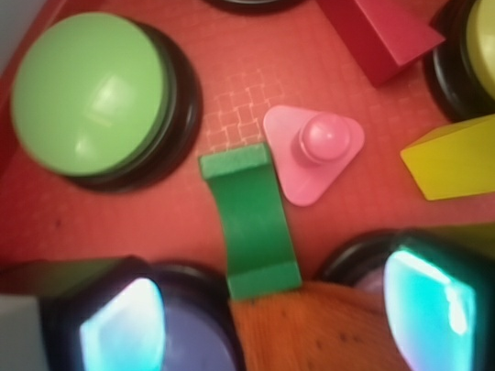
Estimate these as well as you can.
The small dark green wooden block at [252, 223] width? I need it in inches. 1.2 in
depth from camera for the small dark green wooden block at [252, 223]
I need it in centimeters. 13.9 cm
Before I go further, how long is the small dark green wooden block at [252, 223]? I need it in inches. 2.4 in
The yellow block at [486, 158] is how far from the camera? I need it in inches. 4.7 in
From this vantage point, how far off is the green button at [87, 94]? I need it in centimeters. 12.3 cm
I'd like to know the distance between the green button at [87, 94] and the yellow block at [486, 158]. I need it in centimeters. 16.8 cm
